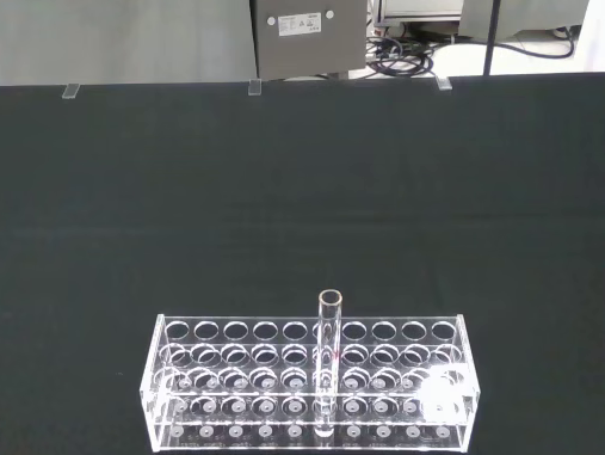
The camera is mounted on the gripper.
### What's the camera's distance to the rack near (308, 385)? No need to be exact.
56 cm

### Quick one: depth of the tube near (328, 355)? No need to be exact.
53 cm

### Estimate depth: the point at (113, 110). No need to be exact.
102 cm

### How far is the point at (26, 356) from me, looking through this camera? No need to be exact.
66 cm

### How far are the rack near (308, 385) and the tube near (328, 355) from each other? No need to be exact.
4 cm

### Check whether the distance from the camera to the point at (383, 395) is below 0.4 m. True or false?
false

